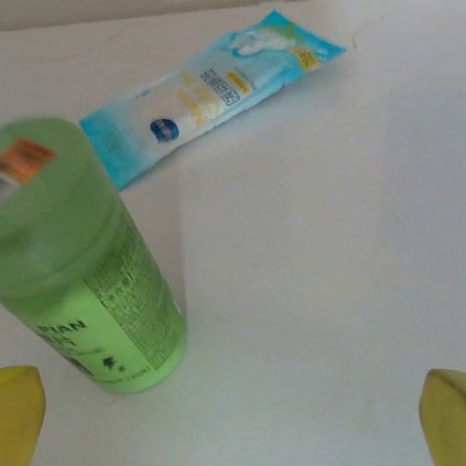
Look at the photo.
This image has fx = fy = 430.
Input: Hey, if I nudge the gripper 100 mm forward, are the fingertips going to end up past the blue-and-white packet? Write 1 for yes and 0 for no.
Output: 0
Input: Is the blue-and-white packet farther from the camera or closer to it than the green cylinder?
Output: farther
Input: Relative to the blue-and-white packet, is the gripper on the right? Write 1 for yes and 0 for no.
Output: 1
